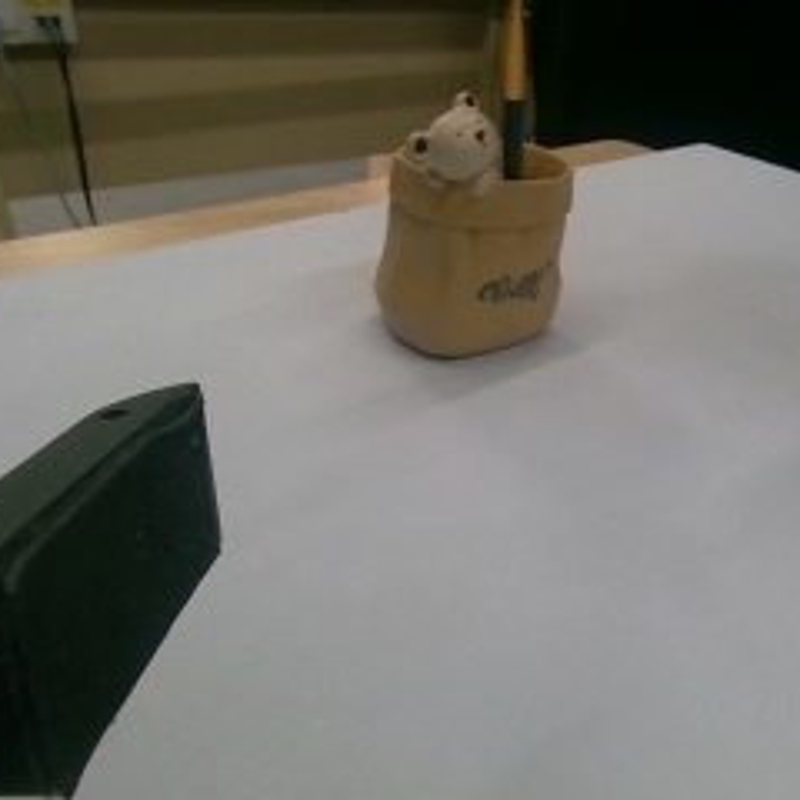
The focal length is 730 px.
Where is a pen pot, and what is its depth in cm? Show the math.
Position in the image: (468, 265)
Opposite edges: (387, 238), (559, 261)
Size in the image = sqrt((559 - 387)^2 + (261 - 238)^2) = 174 px
True size ≈ 7.5 cm
Depth = focal length * true size / size in the image = 730 * 7.5 / 174 = 31.5 cm
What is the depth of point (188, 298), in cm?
34.4
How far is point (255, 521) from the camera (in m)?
0.226
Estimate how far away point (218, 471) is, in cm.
24.3
